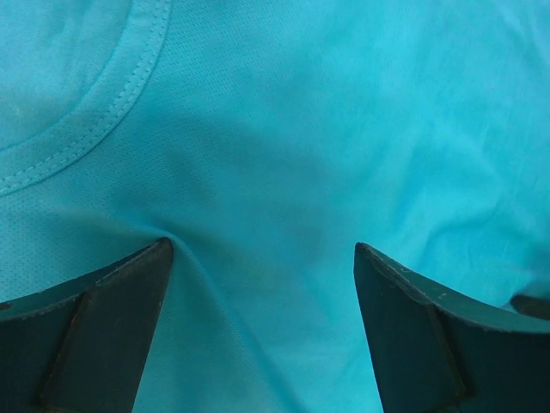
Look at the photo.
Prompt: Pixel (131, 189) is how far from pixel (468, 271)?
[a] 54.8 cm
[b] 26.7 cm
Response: [b]

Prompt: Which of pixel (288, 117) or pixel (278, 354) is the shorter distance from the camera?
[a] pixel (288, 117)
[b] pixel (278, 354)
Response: [a]

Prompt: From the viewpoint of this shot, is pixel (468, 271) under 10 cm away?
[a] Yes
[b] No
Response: [b]

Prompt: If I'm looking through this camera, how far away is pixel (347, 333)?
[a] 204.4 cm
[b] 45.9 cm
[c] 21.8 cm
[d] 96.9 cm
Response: [c]

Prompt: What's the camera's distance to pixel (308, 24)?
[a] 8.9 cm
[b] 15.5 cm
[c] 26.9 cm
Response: [b]

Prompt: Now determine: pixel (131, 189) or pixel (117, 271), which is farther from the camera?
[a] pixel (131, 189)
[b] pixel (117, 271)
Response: [a]

